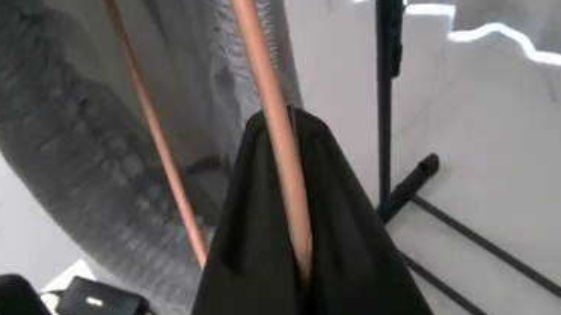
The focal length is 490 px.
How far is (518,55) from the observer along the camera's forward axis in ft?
4.77

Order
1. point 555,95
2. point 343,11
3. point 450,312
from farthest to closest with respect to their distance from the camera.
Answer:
point 343,11
point 555,95
point 450,312

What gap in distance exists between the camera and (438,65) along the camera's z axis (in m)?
1.48

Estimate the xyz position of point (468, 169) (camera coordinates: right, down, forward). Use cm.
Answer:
(46.4, 2.9, 125.7)

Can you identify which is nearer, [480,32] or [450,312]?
[450,312]

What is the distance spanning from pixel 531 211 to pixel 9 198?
4.504 feet

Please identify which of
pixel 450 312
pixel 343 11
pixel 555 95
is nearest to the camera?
pixel 450 312

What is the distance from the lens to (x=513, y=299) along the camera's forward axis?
1052 mm

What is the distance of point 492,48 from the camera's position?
148.3 centimetres

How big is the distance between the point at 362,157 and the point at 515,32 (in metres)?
0.62

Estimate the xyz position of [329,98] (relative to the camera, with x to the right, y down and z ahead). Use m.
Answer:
(0.141, -0.176, 1.465)

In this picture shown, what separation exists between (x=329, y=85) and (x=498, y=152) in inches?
19.93

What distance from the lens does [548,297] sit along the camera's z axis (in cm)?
104.3

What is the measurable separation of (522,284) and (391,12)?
0.67m

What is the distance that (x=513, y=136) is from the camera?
1.29 meters

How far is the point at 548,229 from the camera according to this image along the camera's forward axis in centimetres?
113.4

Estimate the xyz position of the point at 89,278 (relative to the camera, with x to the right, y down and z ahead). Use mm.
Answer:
(-476, 300, 1186)

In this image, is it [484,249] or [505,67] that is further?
[505,67]

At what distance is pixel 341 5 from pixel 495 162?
787 mm

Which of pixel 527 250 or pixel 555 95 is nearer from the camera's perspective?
pixel 527 250

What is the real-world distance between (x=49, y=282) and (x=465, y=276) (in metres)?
0.98

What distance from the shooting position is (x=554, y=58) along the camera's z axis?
1.41 m

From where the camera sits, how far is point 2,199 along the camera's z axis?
1356 mm
